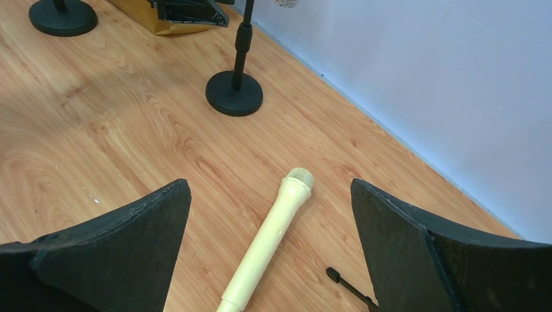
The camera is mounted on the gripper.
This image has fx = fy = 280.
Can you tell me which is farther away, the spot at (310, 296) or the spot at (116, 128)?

The spot at (116, 128) is deeper.

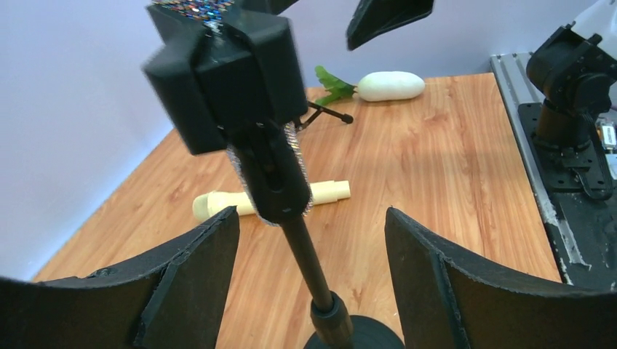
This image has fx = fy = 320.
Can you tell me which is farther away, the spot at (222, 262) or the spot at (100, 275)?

The spot at (222, 262) is deeper.

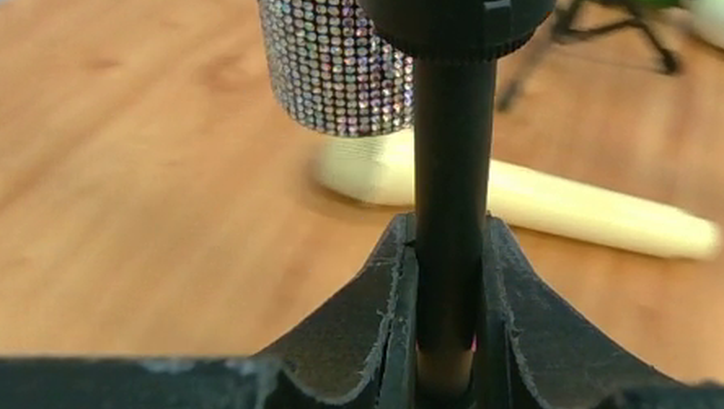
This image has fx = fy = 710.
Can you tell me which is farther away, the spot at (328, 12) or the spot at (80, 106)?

The spot at (80, 106) is deeper.

